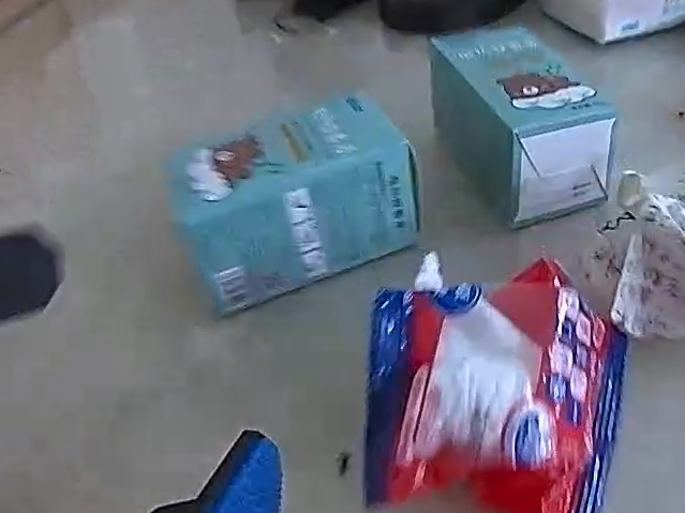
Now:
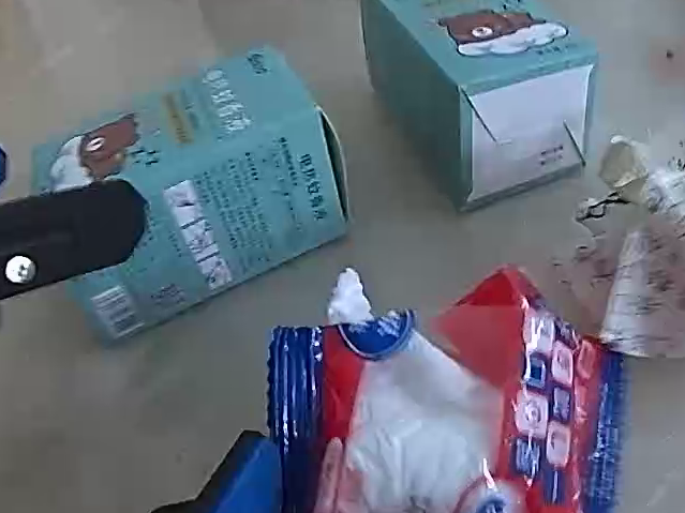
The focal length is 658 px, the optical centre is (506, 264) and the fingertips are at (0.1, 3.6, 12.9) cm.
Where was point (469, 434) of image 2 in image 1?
[517, 369]
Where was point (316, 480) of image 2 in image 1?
[405, 398]
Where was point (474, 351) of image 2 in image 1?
[522, 315]
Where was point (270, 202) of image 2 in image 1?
[364, 211]
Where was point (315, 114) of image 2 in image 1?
[403, 145]
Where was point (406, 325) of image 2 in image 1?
[475, 293]
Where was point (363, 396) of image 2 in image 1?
[443, 339]
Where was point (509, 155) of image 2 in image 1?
[549, 187]
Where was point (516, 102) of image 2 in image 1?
[556, 145]
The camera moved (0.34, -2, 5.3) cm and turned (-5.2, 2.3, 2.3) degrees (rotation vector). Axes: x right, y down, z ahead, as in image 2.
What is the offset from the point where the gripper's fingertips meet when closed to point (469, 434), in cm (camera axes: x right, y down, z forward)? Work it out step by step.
In image 1: (517, 369)
Lens distortion: small
Corrected for the turn = (517, 369) rotated by (5.2, -2.3, -2.3) degrees = (494, 308)
Disparity in y = 308 − 434 = -126 px
Pixels from centre = 308 − 264 = 44 px
Depth = (focal length × move down − pixels from centre × move ahead) ÷ disparity = (658 × (-2) − 44 × 5.3) ÷ (-126) = (-1316 − 233.2) ÷ (-126) = -1549.2 ÷ (-126) = 12.3 cm
Right of the camera = (x − centre x) × depth ÷ focal length = (469 − 506) × 12.3 ÷ 658 = -0.7 cm
Down from the camera = (y − centre y) × depth ÷ focal length = (434 − 264) × 12.3 ÷ 658 = 3.2 cm
From the fingertips = (right, down, depth) − fingertips = (-0.7, 3.2, 12.3) − (0.1, 3.6, 12.9) = (-0.8, -0.4, -0.6) cm
Between the fingers? yes
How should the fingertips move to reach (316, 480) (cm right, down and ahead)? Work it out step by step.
In image 1: (405, 398)
Lens distortion: too large to triangulate
Depth ≈ 11.0 cm
Right of the camera ≈ -3.4 cm
Down from the camera ≈ 3.9 cm
From the fingertips = (right, down, depth) − fingertips = (-3.4, 3.9, 11.0) − (0.1, 3.6, 12.9) = (-3.5, 0.3, -1.9) cm
Between the fingers? maybe
